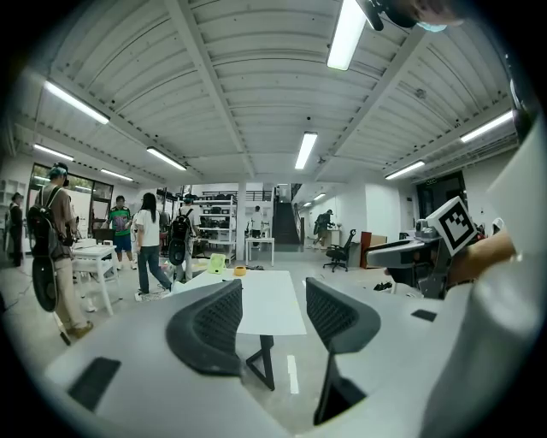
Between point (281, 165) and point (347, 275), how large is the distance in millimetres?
3358

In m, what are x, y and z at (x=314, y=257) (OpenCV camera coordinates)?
(1.325, 1.288, 4.179)

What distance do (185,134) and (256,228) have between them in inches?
135.40

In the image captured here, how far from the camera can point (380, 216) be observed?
3133mm

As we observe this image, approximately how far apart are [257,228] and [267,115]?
3469mm

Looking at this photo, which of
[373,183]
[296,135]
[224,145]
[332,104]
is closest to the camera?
[332,104]

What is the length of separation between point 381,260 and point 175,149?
12.387ft

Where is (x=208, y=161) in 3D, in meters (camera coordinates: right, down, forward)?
(-1.828, -1.607, 3.181)

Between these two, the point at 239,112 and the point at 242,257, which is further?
the point at 242,257

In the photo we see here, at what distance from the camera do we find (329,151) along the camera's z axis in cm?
265.1

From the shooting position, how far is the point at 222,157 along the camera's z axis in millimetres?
3052

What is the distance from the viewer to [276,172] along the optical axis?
13.171 feet

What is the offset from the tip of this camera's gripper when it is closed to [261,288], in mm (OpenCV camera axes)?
(-95, 387, 646)

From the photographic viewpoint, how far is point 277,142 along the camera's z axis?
2484mm

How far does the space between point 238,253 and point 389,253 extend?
4194mm

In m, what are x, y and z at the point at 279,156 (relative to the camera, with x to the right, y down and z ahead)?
(0.104, -1.579, 3.088)

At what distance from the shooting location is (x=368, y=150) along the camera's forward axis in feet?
7.865

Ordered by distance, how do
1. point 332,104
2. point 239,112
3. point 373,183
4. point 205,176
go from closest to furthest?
point 332,104 → point 239,112 → point 373,183 → point 205,176

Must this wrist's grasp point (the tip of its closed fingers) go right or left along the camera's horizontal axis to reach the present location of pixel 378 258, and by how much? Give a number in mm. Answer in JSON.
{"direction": "right", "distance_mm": 157}

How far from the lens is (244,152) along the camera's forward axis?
8.497 feet

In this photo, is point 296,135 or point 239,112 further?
point 296,135

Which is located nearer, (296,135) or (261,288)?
(261,288)

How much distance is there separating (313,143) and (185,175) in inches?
171.36

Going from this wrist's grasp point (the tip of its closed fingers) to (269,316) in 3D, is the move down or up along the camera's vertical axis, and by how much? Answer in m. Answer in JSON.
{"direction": "down", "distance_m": 0.370}

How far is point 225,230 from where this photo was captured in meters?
3.641

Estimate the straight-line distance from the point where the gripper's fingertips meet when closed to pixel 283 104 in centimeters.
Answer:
221.9

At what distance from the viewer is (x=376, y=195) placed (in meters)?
3.188
